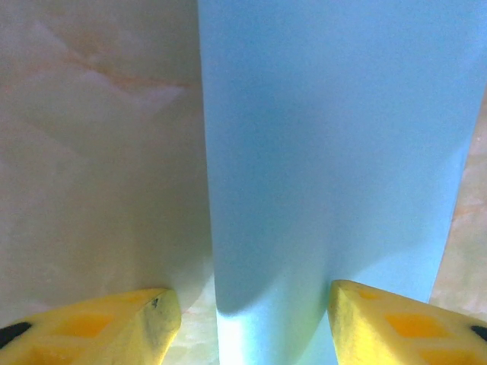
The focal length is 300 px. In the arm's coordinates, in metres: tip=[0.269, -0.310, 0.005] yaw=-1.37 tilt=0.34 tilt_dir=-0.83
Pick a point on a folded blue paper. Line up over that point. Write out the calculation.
Folded blue paper: at (327, 137)
Going straight down, the gripper lands at: (246, 275)
Gap right in the image ≈ 0.021 m
Gap up in the image ≈ 0.045 m
Image right, in the arm's axes = (cos(yaw), sin(yaw)) = (cos(-1.37), sin(-1.37)) = (0.199, -0.980)
Image up, in the arm's axes = (-sin(yaw), cos(yaw)) = (0.980, 0.199)
Move = gap right × image right + gap up × image up = 0.021 × (0.199, -0.980) + 0.045 × (0.980, 0.199) = (0.048, -0.012) m
Goal = tip + move = (0.269, -0.310) + (0.048, -0.012) = (0.317, -0.322) m
Length of the move = √(0.048² + (-0.012)²) = 0.049 m
Lined up before the move (within 0.02 m)? 0.049 ≥ 0.02, so no
